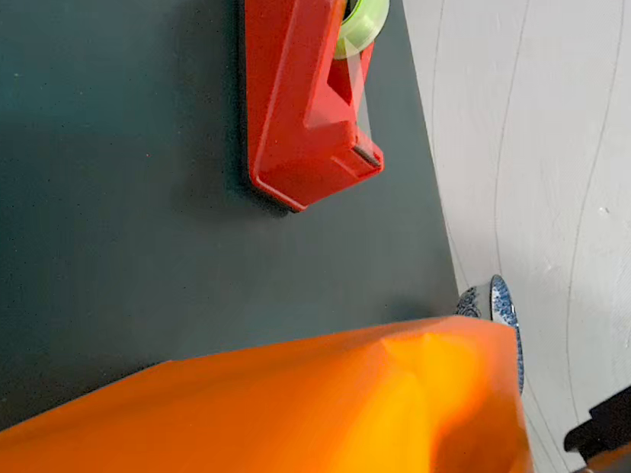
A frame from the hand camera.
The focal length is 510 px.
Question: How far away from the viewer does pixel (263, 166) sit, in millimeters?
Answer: I'd estimate 295 millimeters.

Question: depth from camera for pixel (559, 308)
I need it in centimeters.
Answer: It's about 64.5 centimeters away.

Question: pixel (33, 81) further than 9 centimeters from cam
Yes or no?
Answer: Yes

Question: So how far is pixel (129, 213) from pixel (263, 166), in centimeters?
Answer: It comes to 9.8 centimeters.

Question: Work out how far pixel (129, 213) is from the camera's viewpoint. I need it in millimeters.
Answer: It's roughly 215 millimeters from the lens.

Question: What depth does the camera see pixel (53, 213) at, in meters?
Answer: Estimated at 0.180 meters.

